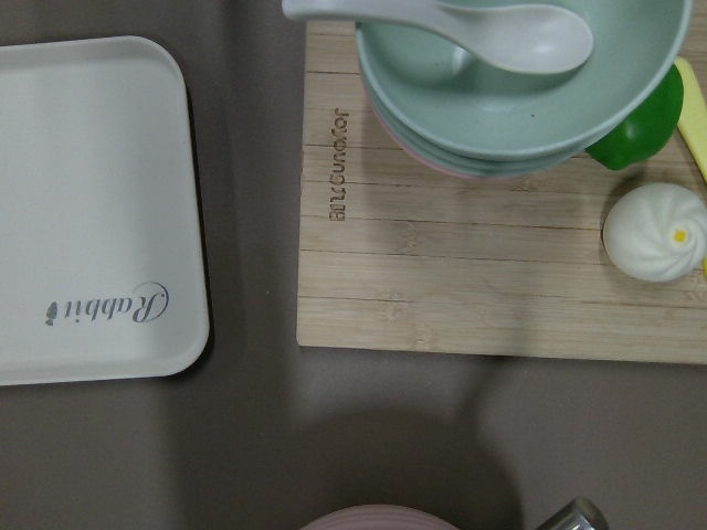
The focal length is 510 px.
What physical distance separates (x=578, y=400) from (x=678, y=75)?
0.696 ft

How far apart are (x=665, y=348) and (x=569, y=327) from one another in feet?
0.213

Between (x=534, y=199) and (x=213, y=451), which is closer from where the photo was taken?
(x=534, y=199)

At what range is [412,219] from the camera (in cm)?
32.9

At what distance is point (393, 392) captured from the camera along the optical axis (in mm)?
356

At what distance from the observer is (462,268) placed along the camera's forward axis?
33.2cm

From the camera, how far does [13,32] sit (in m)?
0.337

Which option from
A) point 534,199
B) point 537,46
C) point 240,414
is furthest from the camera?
point 240,414

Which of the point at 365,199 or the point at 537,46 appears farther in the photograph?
the point at 365,199

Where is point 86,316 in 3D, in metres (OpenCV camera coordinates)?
(-0.187, 0.037, 0.355)

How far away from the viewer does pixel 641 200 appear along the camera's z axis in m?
0.303

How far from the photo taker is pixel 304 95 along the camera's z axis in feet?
1.060

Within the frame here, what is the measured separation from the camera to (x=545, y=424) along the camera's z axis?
0.355 meters

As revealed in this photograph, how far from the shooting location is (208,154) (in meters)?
0.343

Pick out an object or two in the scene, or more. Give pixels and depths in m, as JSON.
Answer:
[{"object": "wooden board", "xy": [465, 288], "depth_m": 0.333}]

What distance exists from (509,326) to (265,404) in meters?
0.176

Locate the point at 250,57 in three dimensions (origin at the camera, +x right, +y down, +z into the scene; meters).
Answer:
(-0.069, -0.135, 0.337)

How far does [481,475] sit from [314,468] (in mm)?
117
